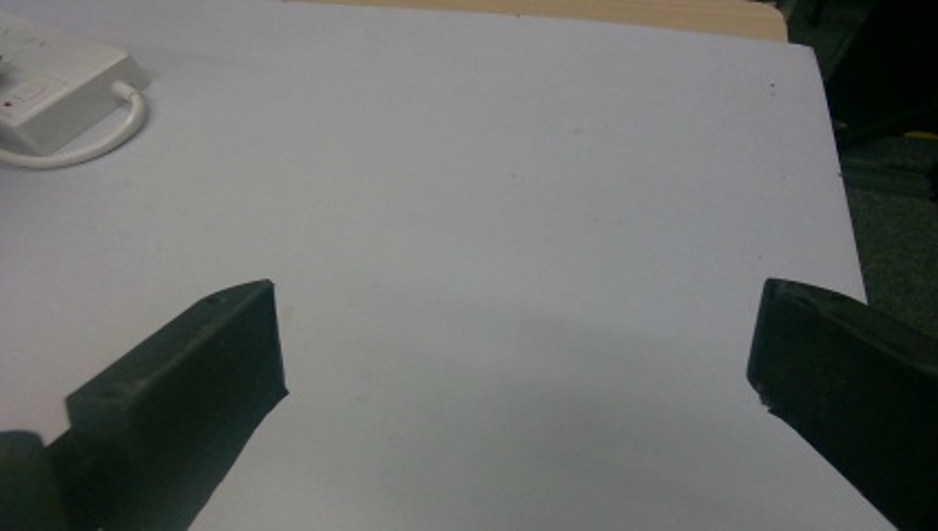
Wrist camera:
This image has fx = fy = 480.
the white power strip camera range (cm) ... 31
